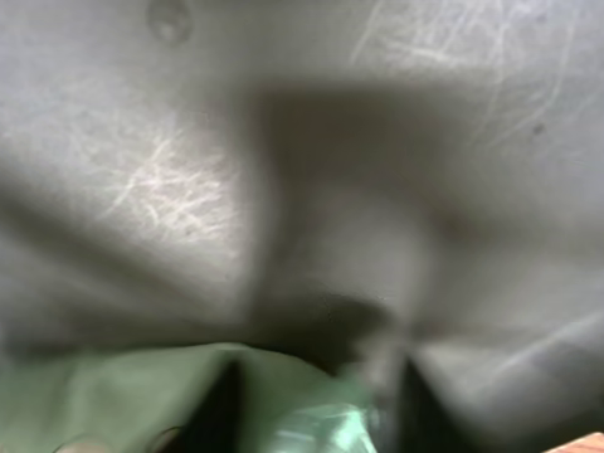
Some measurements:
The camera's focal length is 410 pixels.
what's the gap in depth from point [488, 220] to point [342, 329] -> Around 2.1 cm deeper.
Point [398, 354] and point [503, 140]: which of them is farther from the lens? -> Point [398, 354] is further.
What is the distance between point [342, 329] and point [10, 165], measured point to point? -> 7.8 cm or so.
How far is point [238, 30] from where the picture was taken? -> Approximately 6.3 cm.
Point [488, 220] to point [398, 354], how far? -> About 4.3 cm, straight-line.
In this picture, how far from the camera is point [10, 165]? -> 7.9 cm from the camera.
